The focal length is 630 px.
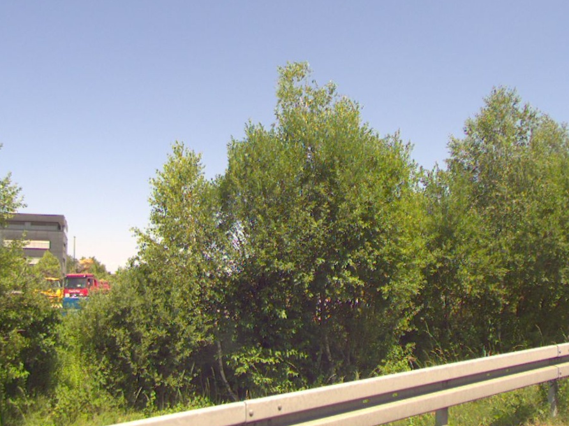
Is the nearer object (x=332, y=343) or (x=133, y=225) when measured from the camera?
(x=133, y=225)

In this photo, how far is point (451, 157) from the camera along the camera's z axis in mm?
24888

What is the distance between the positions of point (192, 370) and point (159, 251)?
4075mm

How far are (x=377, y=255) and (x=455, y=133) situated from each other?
35.2ft

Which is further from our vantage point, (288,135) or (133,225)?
(288,135)

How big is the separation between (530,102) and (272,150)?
44.7ft

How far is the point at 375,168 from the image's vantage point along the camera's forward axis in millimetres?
19766

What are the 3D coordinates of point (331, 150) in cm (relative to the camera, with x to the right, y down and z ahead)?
(127, -168, 1834)

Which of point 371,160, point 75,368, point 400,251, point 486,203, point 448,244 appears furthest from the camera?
point 486,203

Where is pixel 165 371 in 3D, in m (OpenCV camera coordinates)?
(-3.19, 4.10, 16.58)

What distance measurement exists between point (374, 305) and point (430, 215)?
637 cm

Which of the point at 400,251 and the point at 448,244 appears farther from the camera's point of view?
the point at 448,244

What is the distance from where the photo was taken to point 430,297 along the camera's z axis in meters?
22.7

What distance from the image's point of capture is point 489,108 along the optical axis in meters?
26.3

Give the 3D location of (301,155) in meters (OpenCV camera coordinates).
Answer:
(0.44, -1.54, 17.89)

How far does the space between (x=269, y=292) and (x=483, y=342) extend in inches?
455

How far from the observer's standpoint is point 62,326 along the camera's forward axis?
1427 cm

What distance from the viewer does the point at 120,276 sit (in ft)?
60.1

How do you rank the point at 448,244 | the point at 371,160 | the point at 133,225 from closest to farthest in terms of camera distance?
the point at 133,225 → the point at 371,160 → the point at 448,244

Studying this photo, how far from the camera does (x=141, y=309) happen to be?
15.5m

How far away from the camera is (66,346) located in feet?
46.9

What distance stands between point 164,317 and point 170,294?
0.86m

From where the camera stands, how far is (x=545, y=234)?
23.5 metres
